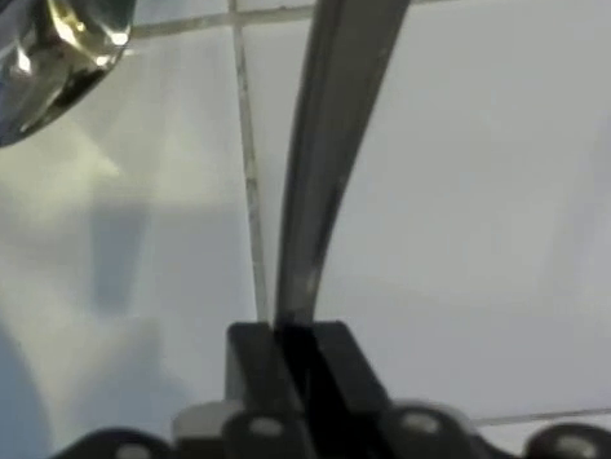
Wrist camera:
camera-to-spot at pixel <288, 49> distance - 22.2 centimeters
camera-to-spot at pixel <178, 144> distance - 22.5 centimeters
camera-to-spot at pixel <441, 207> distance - 24.1 centimeters
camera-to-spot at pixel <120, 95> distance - 21.9 centimeters
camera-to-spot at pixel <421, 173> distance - 23.7 centimeters
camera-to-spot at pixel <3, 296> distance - 23.3 centimeters
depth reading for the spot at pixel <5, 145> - 20.4 centimeters
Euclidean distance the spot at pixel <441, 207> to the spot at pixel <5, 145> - 10.6 centimeters
